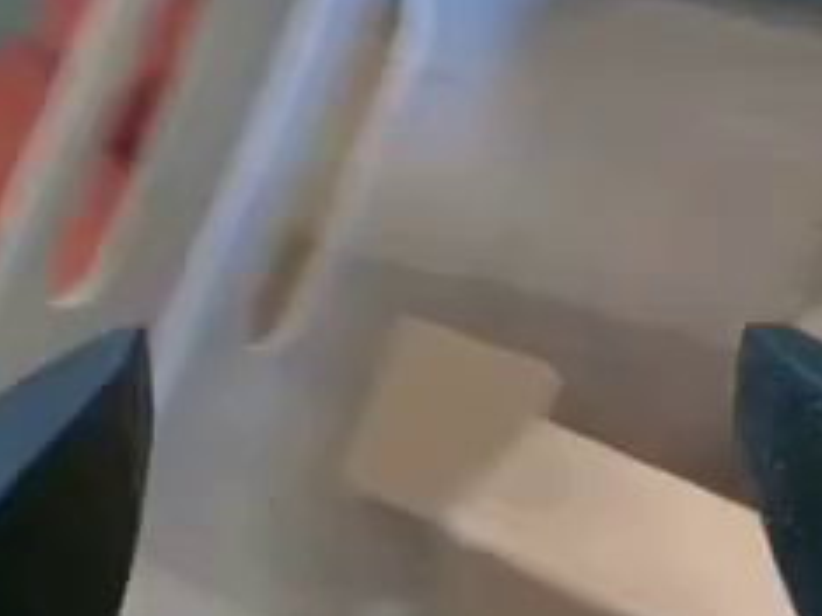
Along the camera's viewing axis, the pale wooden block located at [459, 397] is 21.7 cm out.
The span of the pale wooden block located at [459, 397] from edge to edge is 2.7 cm.
